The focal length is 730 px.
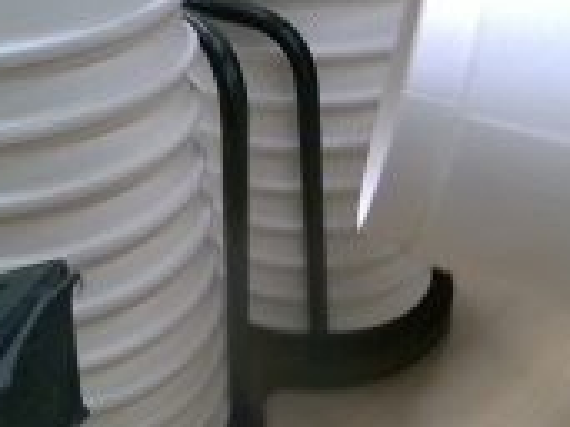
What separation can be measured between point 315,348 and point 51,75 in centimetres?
14.4

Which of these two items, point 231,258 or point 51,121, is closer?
point 51,121

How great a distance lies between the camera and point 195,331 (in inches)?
7.58

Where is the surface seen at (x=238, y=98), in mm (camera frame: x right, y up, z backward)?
(-11, 28, -177)

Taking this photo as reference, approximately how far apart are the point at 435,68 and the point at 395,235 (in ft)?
0.11

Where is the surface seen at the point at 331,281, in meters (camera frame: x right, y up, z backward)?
(0.015, -0.023, -0.240)

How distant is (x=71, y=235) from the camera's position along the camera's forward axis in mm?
150

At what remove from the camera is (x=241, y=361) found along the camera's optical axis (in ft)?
0.72

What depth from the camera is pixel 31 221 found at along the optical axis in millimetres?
145

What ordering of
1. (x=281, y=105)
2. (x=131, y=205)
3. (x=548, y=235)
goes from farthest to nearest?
(x=281, y=105)
(x=131, y=205)
(x=548, y=235)

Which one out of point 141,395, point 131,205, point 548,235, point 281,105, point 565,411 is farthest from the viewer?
point 565,411

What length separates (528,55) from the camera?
122mm

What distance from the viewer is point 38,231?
146 mm

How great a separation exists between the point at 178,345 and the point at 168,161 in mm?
51

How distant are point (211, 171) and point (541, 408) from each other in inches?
5.49

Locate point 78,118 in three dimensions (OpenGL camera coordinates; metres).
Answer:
(-0.039, 0.018, -0.138)

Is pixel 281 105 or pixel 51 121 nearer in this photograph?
pixel 51 121

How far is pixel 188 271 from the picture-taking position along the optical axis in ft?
0.60

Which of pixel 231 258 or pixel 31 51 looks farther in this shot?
pixel 231 258

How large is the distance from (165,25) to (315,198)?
81 millimetres

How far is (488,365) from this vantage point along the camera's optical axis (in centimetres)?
26.1

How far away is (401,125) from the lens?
12.6 cm
